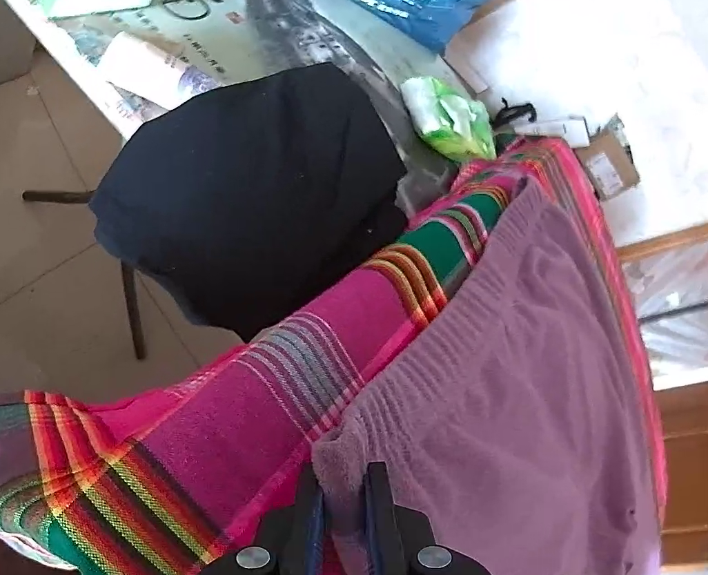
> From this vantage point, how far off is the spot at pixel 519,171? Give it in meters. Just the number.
0.337
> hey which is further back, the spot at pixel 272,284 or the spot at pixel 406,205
spot at pixel 406,205
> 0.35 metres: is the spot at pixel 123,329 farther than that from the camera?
Yes
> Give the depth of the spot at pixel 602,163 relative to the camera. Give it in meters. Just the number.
1.138
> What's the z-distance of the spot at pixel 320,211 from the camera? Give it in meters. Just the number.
0.302
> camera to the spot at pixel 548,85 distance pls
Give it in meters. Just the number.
1.237
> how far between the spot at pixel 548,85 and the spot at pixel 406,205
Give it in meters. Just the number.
1.190
